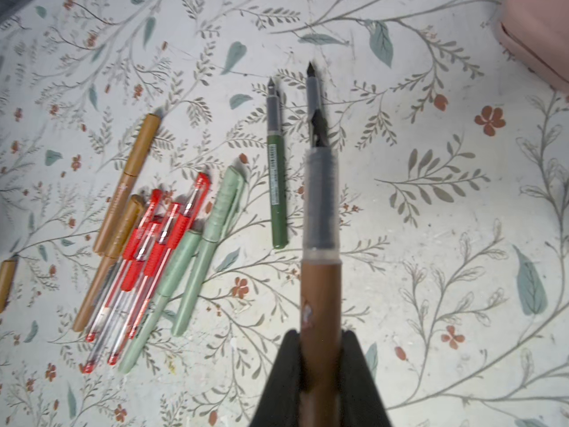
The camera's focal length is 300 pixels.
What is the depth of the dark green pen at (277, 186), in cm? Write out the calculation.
Actual span ≈ 12.2 cm
Opposite edges: (272, 79), (281, 248)
Span in pixels = sqrt((281 - 272)^2 + (248 - 79)^2) = 169 px
Depth = focal length * actual span / span in pixels = 300 * 12.2 / 169 = 21.7 cm
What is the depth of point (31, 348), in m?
0.318
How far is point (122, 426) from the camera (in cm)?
26.2
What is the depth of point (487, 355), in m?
0.171
